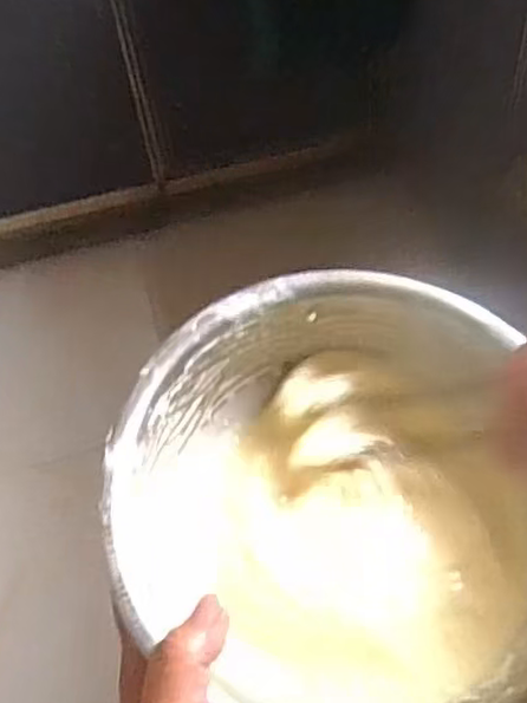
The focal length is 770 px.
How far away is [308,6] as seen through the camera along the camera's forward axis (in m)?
1.10

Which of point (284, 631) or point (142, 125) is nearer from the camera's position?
point (284, 631)

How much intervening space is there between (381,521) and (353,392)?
0.07 m

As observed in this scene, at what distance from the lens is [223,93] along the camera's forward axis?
120.8 cm

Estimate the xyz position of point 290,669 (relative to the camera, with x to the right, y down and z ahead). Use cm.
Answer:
(1.2, 14.0, 34.2)

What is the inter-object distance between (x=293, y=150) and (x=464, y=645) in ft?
3.19

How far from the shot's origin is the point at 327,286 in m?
0.38

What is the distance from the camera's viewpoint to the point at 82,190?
1282 mm

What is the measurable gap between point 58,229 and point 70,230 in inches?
0.76

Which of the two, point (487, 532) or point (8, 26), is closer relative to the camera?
point (487, 532)

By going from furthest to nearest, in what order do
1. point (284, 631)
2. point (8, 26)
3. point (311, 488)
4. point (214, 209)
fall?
point (214, 209) → point (8, 26) → point (311, 488) → point (284, 631)

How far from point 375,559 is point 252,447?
84mm

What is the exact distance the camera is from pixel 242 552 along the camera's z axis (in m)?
0.37

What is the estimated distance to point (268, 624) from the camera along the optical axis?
353mm

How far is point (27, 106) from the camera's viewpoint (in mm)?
1198

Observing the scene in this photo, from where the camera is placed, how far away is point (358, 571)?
0.37 meters

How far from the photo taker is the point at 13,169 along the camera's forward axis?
4.101 ft

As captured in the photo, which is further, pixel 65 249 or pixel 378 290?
pixel 65 249

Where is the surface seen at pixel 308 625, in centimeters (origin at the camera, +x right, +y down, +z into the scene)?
(2.1, 12.6, 35.5)

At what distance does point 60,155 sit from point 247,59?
0.34 meters

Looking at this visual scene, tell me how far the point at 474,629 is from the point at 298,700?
8.8cm

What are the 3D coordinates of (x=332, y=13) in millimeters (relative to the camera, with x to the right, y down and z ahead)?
(98, -477, 1085)

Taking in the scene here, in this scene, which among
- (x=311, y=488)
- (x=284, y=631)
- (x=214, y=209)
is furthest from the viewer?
(x=214, y=209)
